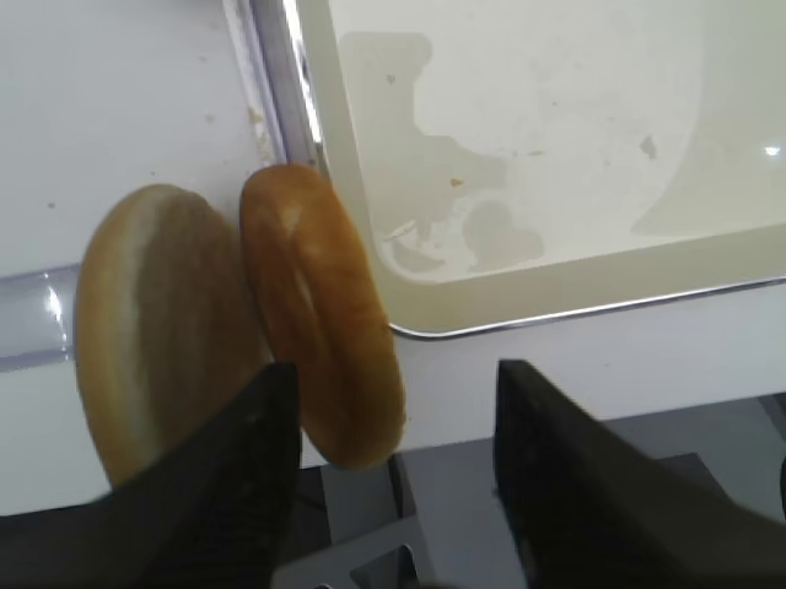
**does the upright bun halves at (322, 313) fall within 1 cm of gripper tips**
no

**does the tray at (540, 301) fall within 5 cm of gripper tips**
no

